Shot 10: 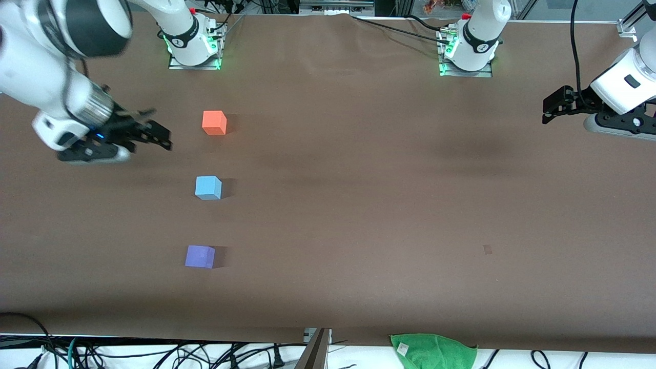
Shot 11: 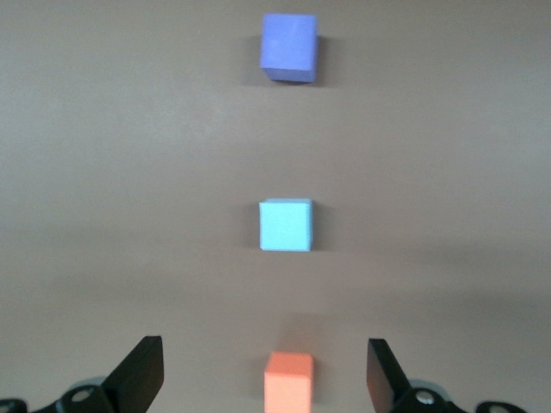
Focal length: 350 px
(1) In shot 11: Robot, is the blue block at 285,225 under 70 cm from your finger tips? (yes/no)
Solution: yes
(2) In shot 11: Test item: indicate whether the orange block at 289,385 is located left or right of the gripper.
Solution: right
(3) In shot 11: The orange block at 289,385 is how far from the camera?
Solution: roughly 47.4 cm
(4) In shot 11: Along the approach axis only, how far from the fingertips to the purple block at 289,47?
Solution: roughly 26.9 cm
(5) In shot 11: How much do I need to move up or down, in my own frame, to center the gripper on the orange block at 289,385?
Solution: 20.1 cm down
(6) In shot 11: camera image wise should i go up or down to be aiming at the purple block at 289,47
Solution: up
